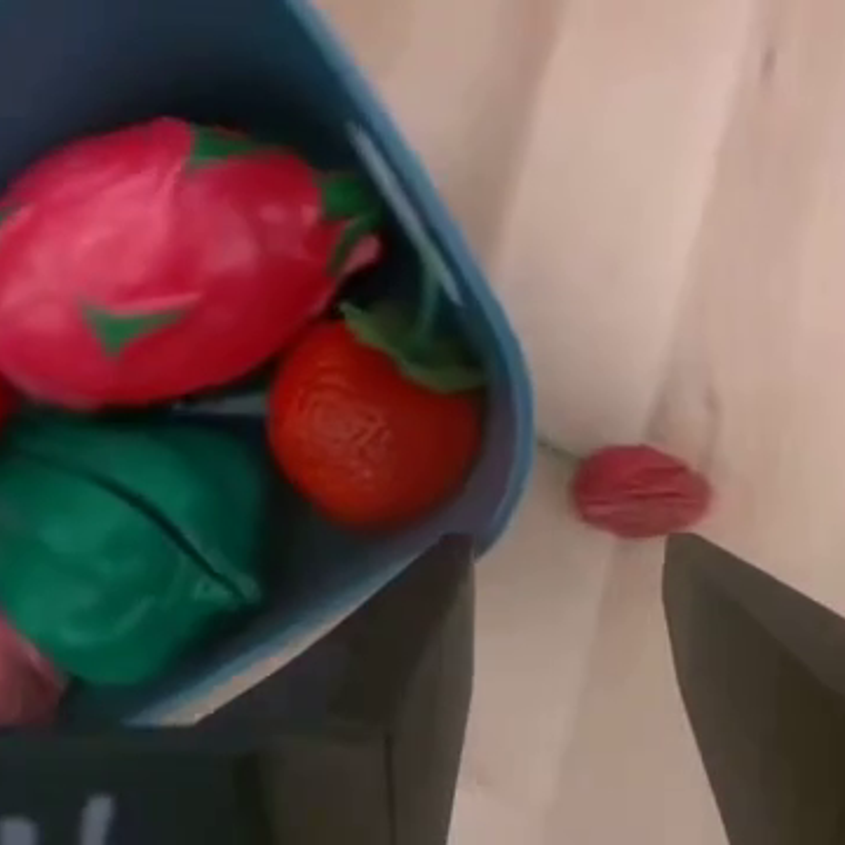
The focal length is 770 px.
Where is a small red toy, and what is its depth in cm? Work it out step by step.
Pixel: (639, 491)
Opposite edges: (569, 491), (712, 491)
Apparent size = 712 - 569 = 143 px
Real size ~ 3.1 cm
Distance = focal length * real size / apparent size = 770 * 3.1 / 143 = 16.7 cm
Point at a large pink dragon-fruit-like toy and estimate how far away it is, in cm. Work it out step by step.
Pixel: (149, 235)
Opposite edges: (125, 130), (189, 392)
Apparent size = sqrt((189 - 125)**2 + (392 - 130)**2) = 270 px
Real size ~ 4.6 cm
Distance = focal length * real size / apparent size = 770 * 4.6 / 270 = 13.1 cm
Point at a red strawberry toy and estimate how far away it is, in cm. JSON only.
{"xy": [372, 423], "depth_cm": 13.7}
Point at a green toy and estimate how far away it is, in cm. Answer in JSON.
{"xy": [116, 541], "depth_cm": 13.6}
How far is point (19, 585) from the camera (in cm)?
13.7
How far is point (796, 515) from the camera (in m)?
0.169
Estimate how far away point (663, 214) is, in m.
0.168
